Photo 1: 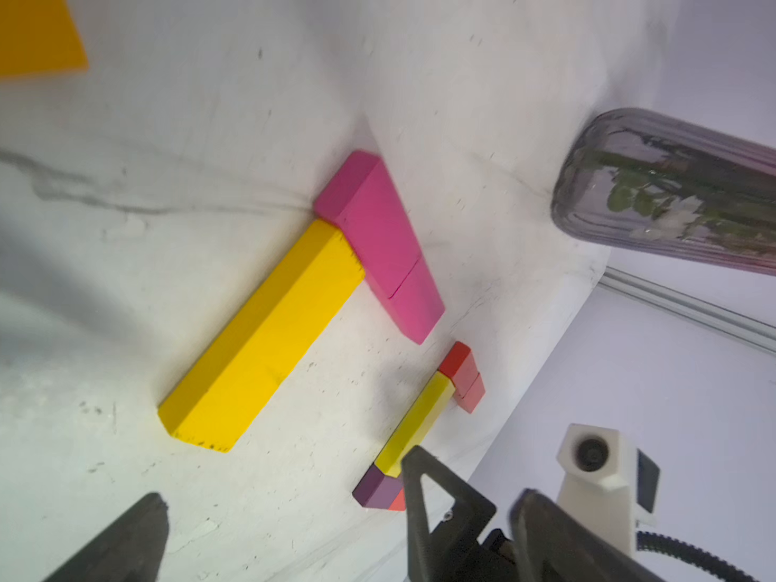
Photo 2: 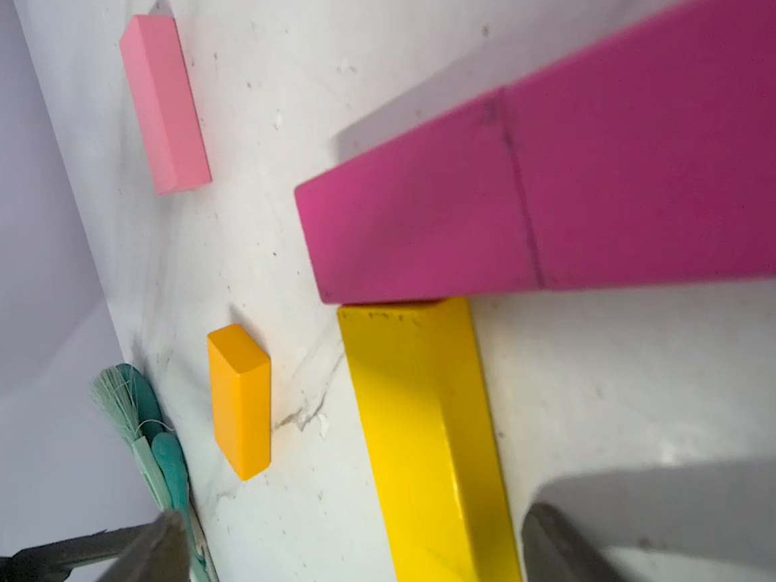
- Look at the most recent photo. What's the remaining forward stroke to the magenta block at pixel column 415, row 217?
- 18 mm
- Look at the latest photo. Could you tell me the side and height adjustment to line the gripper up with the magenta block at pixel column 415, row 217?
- 11 mm to the right, 59 mm up
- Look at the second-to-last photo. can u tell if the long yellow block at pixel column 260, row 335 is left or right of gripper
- left
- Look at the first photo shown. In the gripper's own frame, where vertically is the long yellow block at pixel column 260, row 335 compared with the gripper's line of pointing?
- 23 mm up
